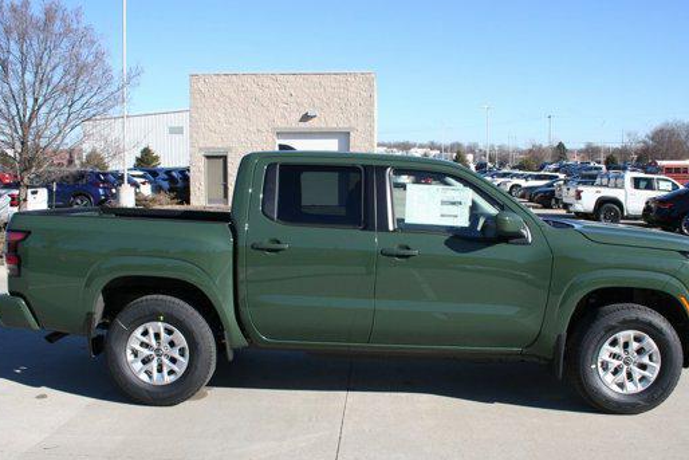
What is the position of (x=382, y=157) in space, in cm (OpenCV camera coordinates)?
(29, -54, 546)

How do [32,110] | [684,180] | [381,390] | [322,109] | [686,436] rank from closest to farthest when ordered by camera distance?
1. [686,436]
2. [381,390]
3. [32,110]
4. [322,109]
5. [684,180]

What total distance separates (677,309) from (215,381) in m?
3.67

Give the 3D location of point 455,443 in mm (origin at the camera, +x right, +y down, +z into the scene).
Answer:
(718, 1384, 4717)

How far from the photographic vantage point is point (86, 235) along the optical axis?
544 cm

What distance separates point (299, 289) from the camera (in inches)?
206

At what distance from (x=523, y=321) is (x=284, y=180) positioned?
2010mm

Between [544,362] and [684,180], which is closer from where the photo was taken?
[544,362]

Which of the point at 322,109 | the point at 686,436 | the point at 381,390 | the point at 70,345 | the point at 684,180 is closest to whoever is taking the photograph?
the point at 686,436

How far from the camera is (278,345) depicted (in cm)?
539

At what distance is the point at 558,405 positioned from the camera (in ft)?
18.0

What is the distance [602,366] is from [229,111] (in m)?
24.8

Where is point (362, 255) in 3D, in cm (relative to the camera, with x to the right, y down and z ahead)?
(13, 18, 517)

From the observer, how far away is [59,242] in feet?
18.0

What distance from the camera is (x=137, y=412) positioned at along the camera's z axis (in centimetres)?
533

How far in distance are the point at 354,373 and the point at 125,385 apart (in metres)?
1.93

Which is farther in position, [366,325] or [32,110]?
[32,110]

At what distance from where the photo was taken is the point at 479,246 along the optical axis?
203 inches

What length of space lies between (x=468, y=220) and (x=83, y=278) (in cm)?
285

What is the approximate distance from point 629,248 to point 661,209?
17.3 m

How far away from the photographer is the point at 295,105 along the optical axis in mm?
28404

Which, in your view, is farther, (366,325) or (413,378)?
(413,378)

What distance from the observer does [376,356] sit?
5.40 metres
